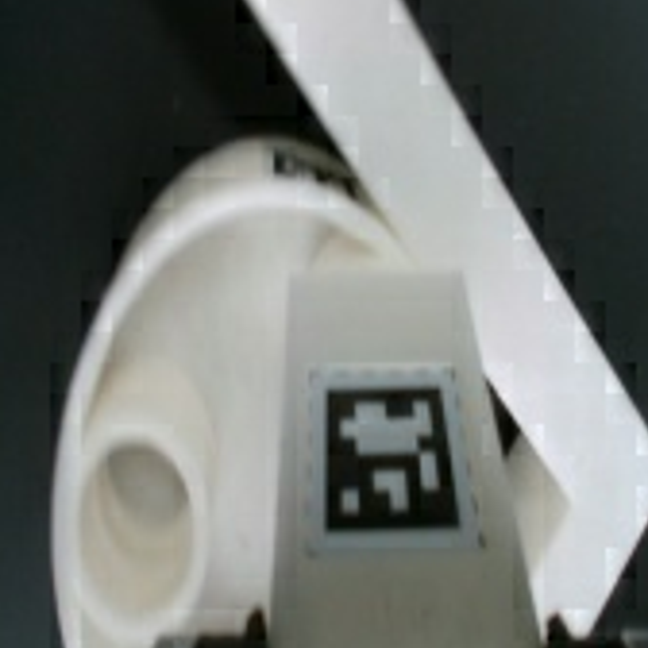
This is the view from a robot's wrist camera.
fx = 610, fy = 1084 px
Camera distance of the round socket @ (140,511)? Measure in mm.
161
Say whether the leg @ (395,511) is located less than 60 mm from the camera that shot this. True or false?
False.
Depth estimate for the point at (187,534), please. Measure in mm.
158
